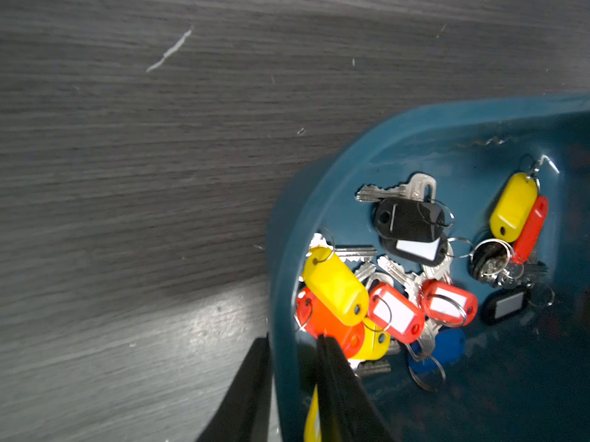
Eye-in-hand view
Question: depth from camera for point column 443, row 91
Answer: approx. 14.3 cm

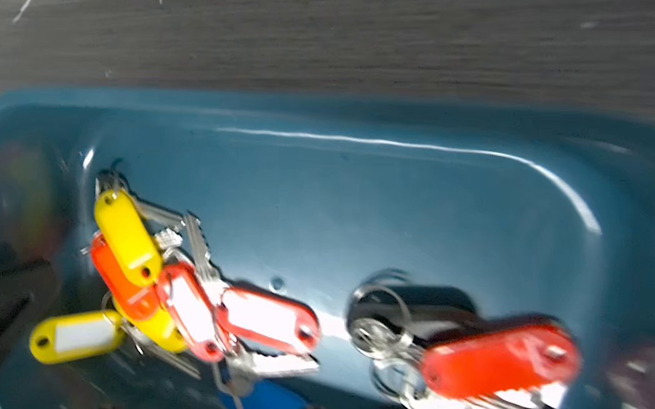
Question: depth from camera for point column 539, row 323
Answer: approx. 17.2 cm

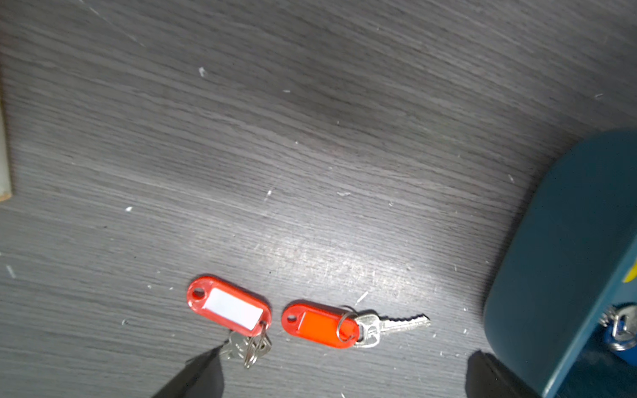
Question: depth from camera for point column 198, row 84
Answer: approx. 13.1 cm

